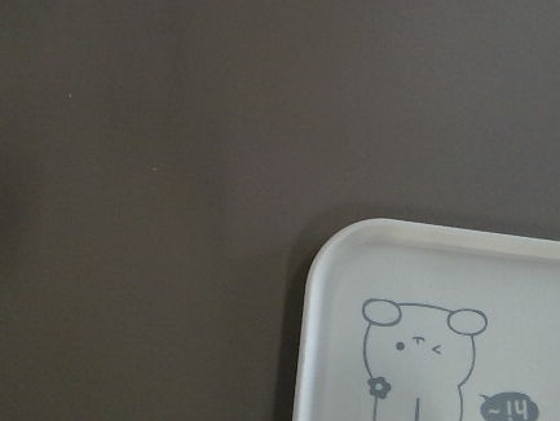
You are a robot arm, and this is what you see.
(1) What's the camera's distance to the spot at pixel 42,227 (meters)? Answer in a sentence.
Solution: The distance between the lens and the spot at pixel 42,227 is 0.26 m.
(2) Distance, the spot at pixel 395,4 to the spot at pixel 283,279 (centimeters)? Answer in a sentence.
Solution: The Euclidean distance from the spot at pixel 395,4 to the spot at pixel 283,279 measures 14 cm.
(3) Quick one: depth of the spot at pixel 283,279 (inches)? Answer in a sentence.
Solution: The depth of the spot at pixel 283,279 is 11 in.
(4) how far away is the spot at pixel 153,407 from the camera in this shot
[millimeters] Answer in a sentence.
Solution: The estimated depth of the spot at pixel 153,407 from the camera is 265 mm.
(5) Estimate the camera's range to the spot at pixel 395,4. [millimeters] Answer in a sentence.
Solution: The spot at pixel 395,4 is at a depth of 293 mm.
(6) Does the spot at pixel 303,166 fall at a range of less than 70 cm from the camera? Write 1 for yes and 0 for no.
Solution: 1
